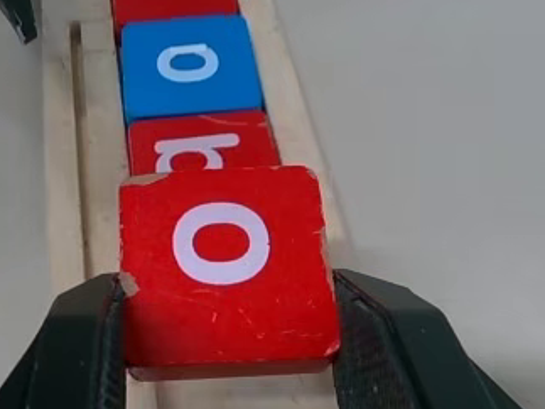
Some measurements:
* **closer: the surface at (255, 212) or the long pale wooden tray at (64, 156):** surface at (255, 212)
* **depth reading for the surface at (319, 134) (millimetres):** 161
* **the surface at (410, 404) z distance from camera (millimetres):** 70
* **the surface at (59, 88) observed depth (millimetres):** 161
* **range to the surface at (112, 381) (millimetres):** 73
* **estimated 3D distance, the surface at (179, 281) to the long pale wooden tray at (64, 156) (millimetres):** 69
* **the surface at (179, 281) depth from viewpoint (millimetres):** 94
